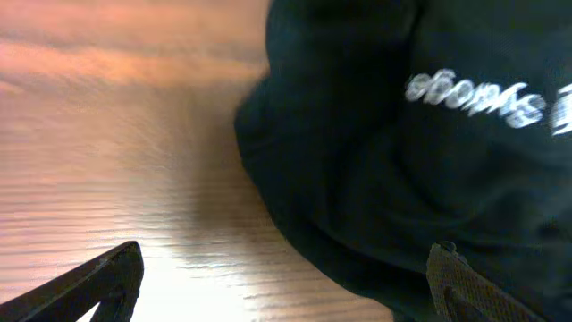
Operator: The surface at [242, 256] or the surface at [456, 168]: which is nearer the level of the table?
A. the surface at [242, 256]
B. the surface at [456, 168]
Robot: A
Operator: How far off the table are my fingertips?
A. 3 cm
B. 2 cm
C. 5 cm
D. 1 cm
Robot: C
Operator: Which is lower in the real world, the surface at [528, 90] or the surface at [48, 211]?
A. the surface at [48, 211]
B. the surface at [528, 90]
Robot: A
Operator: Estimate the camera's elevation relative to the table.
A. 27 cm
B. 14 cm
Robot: B
